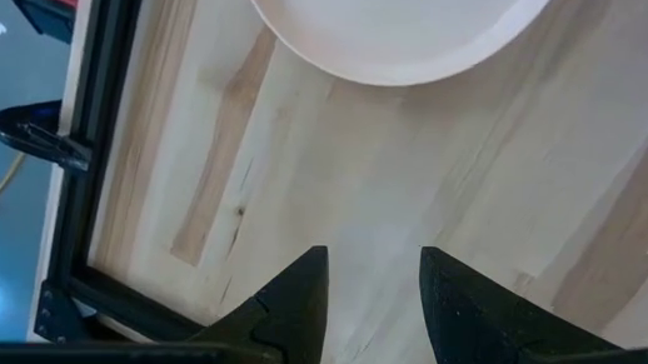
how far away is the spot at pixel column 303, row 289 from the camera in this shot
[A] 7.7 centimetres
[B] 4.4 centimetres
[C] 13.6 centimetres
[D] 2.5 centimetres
A

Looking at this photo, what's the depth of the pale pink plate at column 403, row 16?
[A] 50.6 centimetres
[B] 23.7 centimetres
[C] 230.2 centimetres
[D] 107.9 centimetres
B

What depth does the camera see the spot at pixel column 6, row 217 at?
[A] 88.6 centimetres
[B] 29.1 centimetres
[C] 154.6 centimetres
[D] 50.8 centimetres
C

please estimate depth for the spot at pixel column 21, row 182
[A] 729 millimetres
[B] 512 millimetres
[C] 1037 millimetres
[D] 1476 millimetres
D

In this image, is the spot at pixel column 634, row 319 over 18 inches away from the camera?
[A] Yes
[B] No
B

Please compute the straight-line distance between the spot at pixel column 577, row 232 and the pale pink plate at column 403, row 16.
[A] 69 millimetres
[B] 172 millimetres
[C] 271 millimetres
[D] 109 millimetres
B

